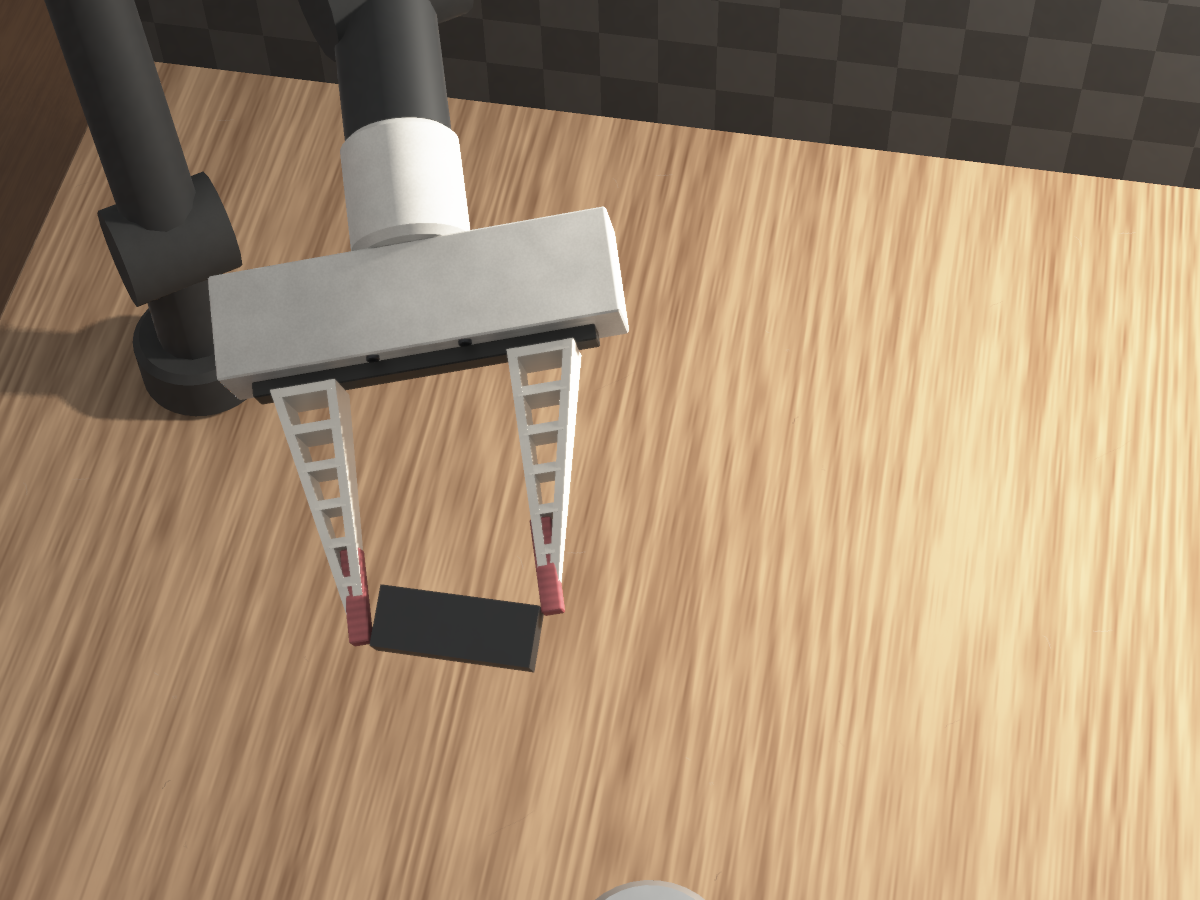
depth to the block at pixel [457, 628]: 74.3 cm
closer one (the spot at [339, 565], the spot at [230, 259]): the spot at [339, 565]
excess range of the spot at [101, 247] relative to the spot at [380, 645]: 47.3 cm
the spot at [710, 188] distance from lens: 123.6 cm
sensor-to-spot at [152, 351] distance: 112.8 cm
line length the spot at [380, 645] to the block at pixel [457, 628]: 2.8 cm
